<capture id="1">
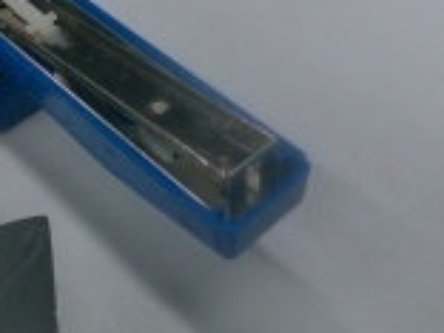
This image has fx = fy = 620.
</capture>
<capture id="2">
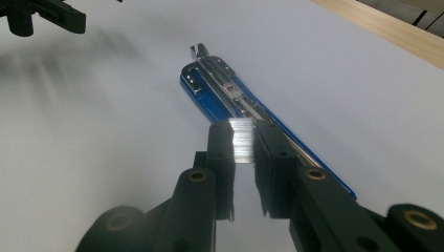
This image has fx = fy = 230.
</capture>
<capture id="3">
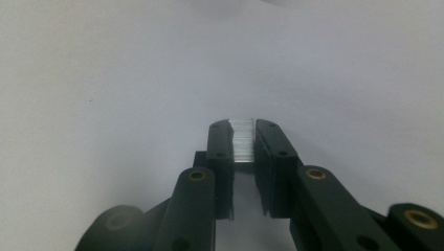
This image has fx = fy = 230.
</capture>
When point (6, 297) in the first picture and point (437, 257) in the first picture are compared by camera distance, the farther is point (437, 257) in the first picture.
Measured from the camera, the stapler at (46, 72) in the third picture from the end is five inches away.
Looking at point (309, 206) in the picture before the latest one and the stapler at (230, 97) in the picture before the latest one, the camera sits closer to point (309, 206) in the picture before the latest one.
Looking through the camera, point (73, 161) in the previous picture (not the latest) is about nine inches away.
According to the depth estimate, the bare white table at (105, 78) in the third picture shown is six inches from the camera.
